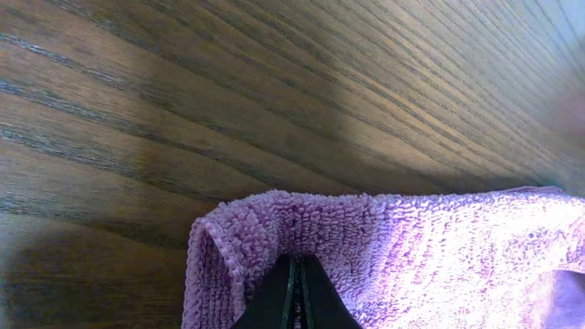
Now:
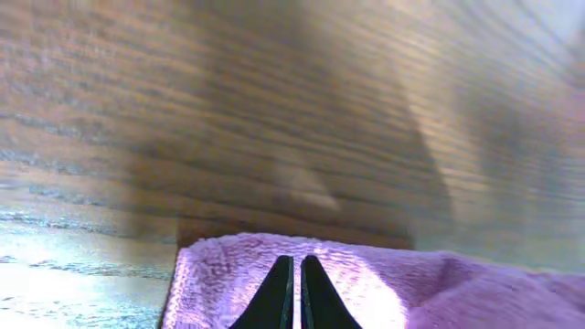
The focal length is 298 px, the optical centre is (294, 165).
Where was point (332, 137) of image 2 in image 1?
[364, 75]
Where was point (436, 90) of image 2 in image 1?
[471, 52]
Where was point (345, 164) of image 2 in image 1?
[376, 114]
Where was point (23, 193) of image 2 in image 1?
out of view
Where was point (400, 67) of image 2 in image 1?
[440, 14]
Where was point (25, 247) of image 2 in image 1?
out of view
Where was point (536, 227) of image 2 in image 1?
hidden
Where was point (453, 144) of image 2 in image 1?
[483, 119]
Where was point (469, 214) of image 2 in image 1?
hidden
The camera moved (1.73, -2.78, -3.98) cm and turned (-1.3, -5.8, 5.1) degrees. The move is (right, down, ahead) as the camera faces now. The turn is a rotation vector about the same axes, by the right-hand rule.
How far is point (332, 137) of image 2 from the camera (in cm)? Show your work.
Match in image 1: (364, 75)
Lens distortion: small
Corrected for the turn = (364, 75) rotated by (1.3, 5.8, -5.1) degrees = (388, 57)
Disparity in y = 57 − 137 = -80 px
Pixels from centre = 57 − 165 = -108 px
Depth = (focal length × move down − pixels from centre × move ahead) / disparity = (298 × (-2.78) − (-108) × (-3.98)) / (-80) = (-828.44 − 429.84) / (-80) = -1258.28 / (-80) = 15.7 cm
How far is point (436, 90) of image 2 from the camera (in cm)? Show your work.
Match in image 1: (471, 52)
Lens distortion: small
Corrected for the turn = (471, 52) rotated by (1.3, 5.8, -5.1) degrees = (504, 18)
Disparity in y = 18 − 90 = -72 px
Pixels from centre = 18 − 165 = -147 px
Depth = (focal length × move down − pixels from centre × move ahead) / disparity = (298 × (-2.78) − (-147) × (-3.98)) / (-72) = (-828.44 − 585.06) / (-72) = -1413.5 / (-72) = 19.6 cm
